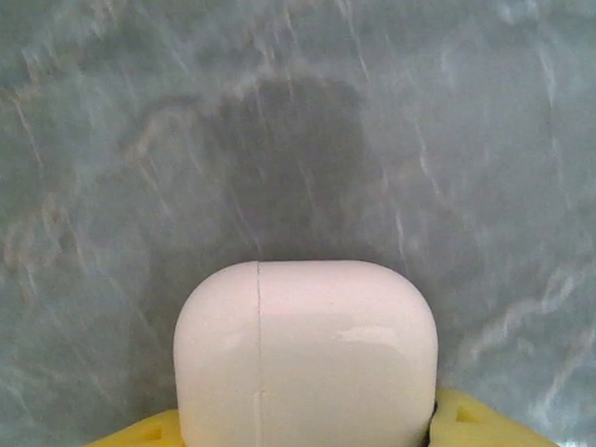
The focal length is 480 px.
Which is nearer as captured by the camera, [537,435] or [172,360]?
[537,435]

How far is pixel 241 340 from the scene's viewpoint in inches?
2.78

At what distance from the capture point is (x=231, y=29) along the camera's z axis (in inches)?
3.26

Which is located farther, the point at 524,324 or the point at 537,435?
the point at 524,324

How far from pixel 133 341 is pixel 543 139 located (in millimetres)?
86

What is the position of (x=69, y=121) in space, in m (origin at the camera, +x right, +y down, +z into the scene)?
(-0.040, -0.018, 0.084)

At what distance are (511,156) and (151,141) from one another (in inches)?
2.58

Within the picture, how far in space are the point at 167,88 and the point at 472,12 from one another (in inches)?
2.14

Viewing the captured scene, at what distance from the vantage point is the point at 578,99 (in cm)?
8.7

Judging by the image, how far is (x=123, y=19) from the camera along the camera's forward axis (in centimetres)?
8.2

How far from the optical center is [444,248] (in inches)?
3.57

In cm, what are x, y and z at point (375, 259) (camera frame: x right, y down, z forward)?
(1.5, 0.7, 9.1)

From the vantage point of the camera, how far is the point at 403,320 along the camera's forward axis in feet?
0.240

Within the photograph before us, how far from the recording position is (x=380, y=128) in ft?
0.284

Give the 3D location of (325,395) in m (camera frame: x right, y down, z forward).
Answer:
(0.004, 0.026, 0.071)

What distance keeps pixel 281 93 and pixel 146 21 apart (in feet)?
0.084

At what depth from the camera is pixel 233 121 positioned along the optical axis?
85mm

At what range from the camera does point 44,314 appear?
0.090 m
